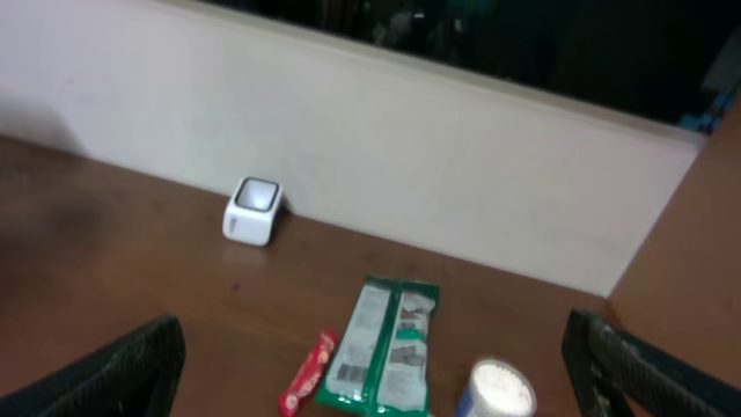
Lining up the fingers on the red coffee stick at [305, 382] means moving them 8.2 centimetres left and 33.6 centimetres down.
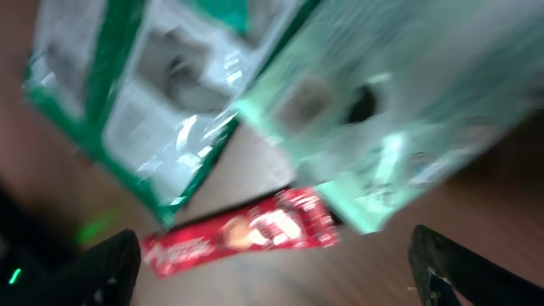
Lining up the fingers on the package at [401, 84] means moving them 4.1 centimetres right and 5.5 centimetres up.
